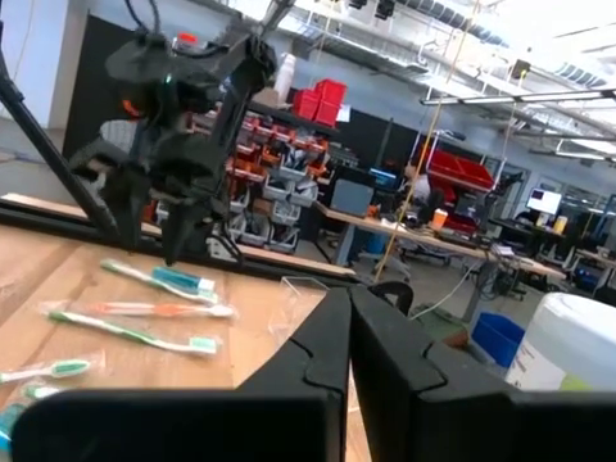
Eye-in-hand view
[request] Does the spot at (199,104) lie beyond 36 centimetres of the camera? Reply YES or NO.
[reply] YES
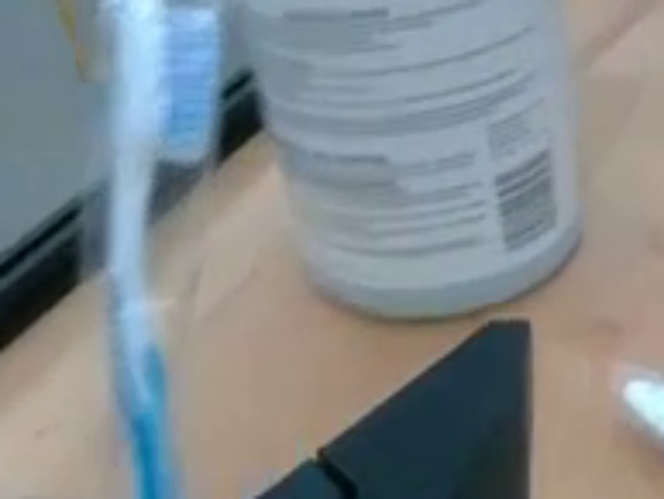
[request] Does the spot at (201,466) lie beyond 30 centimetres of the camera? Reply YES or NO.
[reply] YES
